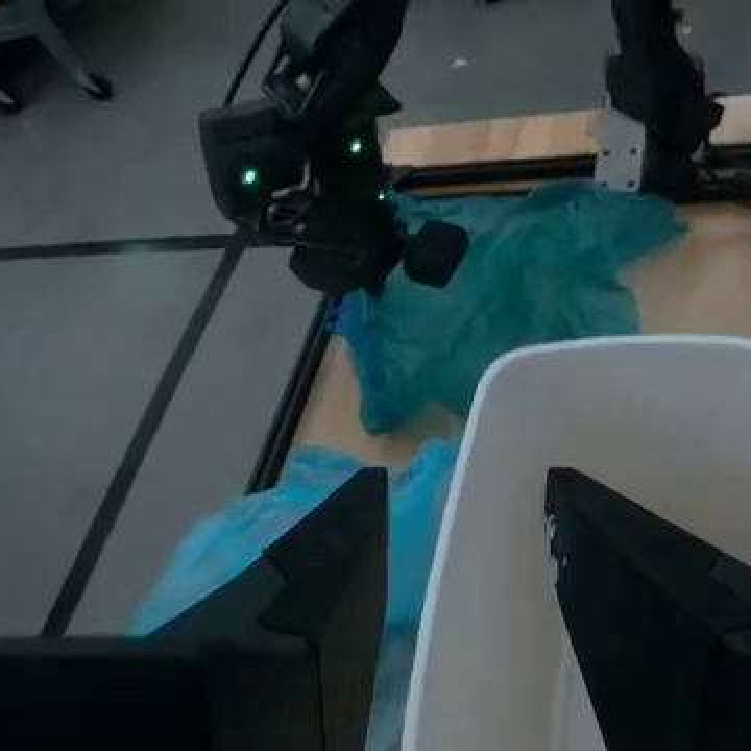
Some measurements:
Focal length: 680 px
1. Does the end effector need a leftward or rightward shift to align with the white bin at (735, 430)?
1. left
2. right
2
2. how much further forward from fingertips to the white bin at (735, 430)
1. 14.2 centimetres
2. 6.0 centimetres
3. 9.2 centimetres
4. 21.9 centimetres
4
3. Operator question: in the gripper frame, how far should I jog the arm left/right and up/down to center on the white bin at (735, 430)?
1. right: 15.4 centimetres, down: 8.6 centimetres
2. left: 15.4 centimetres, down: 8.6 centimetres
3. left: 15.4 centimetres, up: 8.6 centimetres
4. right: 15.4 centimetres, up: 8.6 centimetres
1
